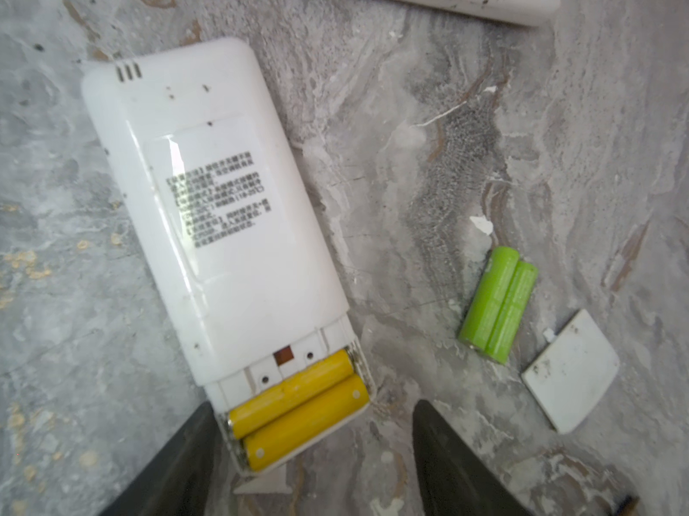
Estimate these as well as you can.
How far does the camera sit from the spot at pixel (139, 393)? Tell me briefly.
0.088 metres from the camera.
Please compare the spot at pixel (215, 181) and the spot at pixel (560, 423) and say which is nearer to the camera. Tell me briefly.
I'd say the spot at pixel (215, 181).
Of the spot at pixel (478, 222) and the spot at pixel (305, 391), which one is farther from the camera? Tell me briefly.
The spot at pixel (478, 222) sits farther back.
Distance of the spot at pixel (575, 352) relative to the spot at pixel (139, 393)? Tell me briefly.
The distance is about 0.183 metres.
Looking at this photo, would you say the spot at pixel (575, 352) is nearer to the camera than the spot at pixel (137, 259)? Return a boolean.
false
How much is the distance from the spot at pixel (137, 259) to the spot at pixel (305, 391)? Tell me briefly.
That's roughly 0.069 metres.
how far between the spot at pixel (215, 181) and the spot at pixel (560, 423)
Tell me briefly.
About 0.173 metres.
